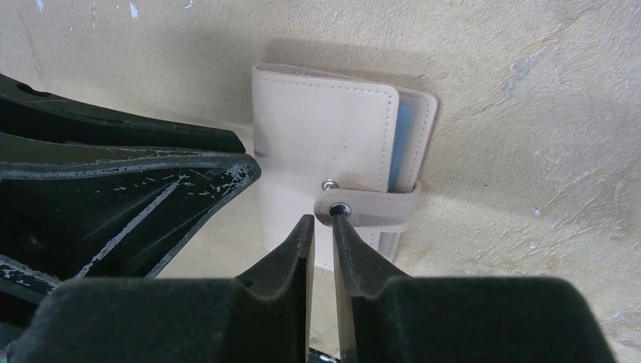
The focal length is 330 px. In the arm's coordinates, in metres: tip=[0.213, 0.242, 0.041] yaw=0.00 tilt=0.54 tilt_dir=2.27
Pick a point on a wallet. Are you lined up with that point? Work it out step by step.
Wallet: pixel (343, 126)
Where the gripper would land: (324, 219)
Gap right in the image ≈ 0.005 m
Gap up in the image ≈ 0.041 m
Image right, in the arm's axes = (cos(yaw), sin(yaw)) = (cos(0.00), sin(0.00)) = (1.000, 0.000)
Image up, in the arm's axes = (-sin(yaw), cos(yaw)) = (0.000, 1.000)
Move = gap right * image right + gap up * image up = 0.005 * (1.000, 0.000) + 0.041 * (0.000, 1.000) = (0.005, 0.041) m
New position = tip + move = (0.213, 0.242) + (0.005, 0.041) = (0.218, 0.283) m
Distance to move = sqrt(0.005^2 + 0.041^2) = 0.041 m
Lined up (within 0.02 m)? 0.041 >= 0.02, so no
